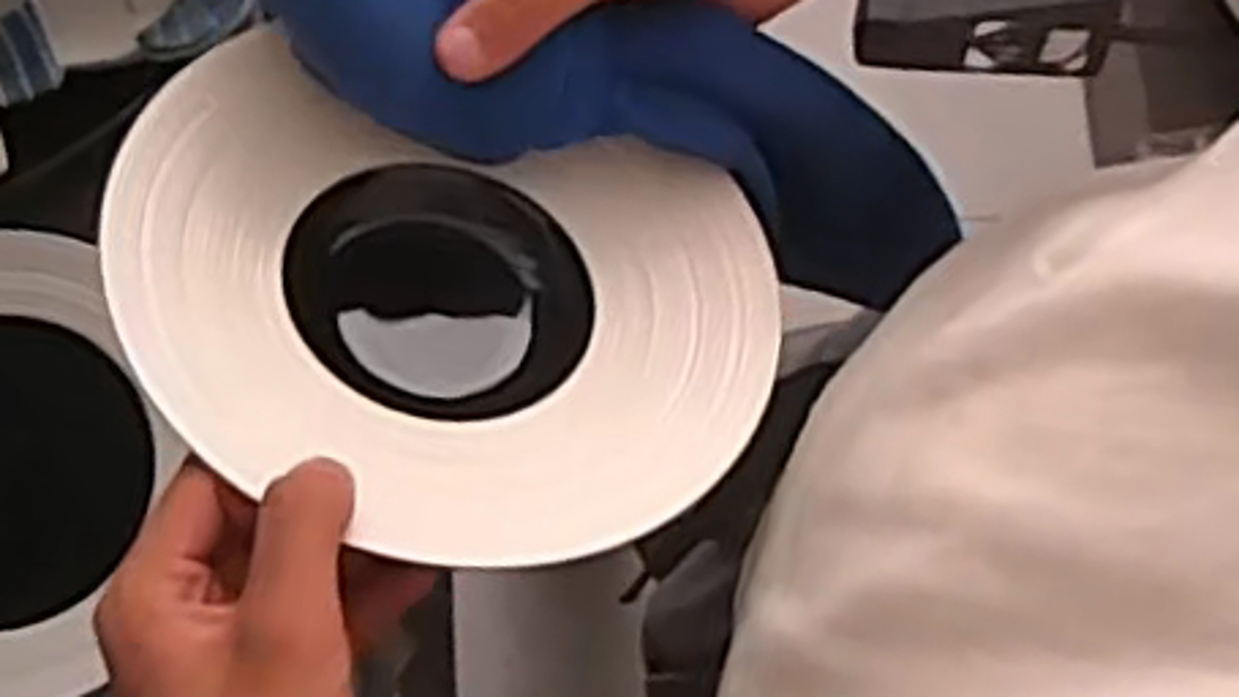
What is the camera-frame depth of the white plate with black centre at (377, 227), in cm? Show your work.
Opposite edges: (99, 214), (762, 422)
Physical size across the view: about 20.2 cm
Size in pixels = sqrt((762 - 99)^2 + (422 - 214)^2) = 695 px
Focal length: about 1580 px
Distance = focal length * physical size / size in pixels = 1580 * 20.2 / 695 = 45.9 cm
